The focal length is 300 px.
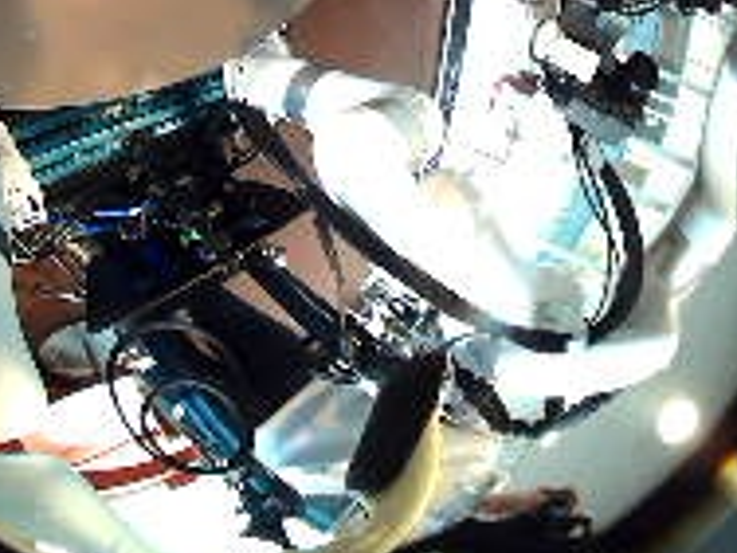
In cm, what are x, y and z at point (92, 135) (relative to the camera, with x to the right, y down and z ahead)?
(-34.5, -12.7, 24.9)

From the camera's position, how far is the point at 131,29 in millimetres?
152

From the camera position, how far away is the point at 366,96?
29.5 cm

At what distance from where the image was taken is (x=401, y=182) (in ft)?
0.800

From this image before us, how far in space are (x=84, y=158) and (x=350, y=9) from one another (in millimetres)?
1609

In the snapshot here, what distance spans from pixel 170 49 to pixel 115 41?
64mm

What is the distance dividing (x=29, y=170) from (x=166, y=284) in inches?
8.97

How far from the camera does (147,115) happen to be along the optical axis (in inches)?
11.52

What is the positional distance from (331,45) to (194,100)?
1.320m

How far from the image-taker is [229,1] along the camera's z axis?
20.2cm

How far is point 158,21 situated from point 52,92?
135 mm

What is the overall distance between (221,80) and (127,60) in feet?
0.627

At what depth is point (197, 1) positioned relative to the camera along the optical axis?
6.96 inches

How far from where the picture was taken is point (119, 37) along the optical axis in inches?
5.90

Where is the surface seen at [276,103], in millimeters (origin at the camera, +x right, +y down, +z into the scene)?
(-122, -222, 343)

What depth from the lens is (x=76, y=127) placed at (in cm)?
22.9

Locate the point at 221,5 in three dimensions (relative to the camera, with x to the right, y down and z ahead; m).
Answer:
(-0.157, -0.277, 0.200)

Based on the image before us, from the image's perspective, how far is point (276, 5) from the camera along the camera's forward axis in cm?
25.0
